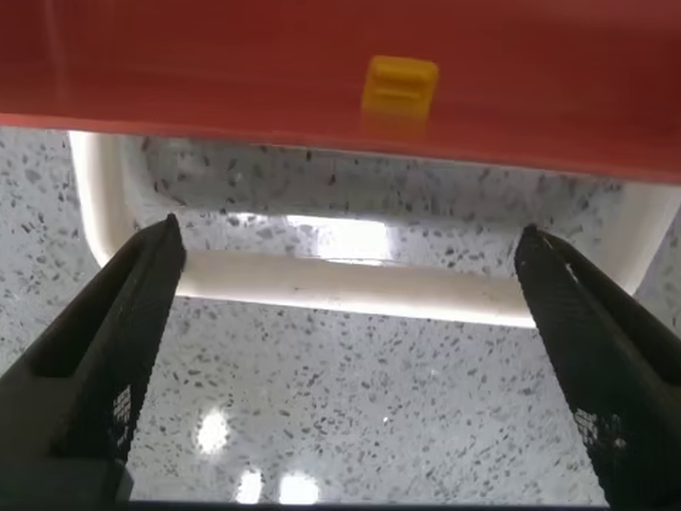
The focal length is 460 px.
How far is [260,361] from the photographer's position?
0.19 metres

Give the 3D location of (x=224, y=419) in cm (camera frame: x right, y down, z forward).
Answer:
(-5.2, 7.4, 20.3)

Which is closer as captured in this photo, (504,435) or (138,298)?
(138,298)

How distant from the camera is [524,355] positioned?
19.1 cm

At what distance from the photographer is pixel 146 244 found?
98 mm

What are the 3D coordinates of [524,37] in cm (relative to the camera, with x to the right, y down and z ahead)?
(5.3, -6.3, 13.6)

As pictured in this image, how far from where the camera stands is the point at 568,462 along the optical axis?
0.725 ft

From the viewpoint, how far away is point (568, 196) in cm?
16.1

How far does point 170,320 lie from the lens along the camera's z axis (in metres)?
0.18

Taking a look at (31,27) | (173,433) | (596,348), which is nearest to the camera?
(596,348)

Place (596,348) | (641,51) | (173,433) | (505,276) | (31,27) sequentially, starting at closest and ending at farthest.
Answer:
(596,348) < (31,27) < (641,51) < (505,276) < (173,433)

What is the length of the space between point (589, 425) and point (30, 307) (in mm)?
190

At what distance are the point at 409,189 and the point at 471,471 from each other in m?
0.15

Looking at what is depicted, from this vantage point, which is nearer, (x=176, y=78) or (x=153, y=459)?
(x=176, y=78)

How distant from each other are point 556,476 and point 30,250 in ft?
0.83

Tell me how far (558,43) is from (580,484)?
8.01 inches

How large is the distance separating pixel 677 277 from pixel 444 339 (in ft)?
0.29

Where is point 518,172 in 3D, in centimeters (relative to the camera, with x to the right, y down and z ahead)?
(5.9, -2.7, 15.6)

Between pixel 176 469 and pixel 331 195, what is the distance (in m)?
0.16

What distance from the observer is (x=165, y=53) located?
0.432 ft

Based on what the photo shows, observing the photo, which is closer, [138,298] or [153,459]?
[138,298]

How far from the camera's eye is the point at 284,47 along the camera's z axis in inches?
5.21

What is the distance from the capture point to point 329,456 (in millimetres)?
216
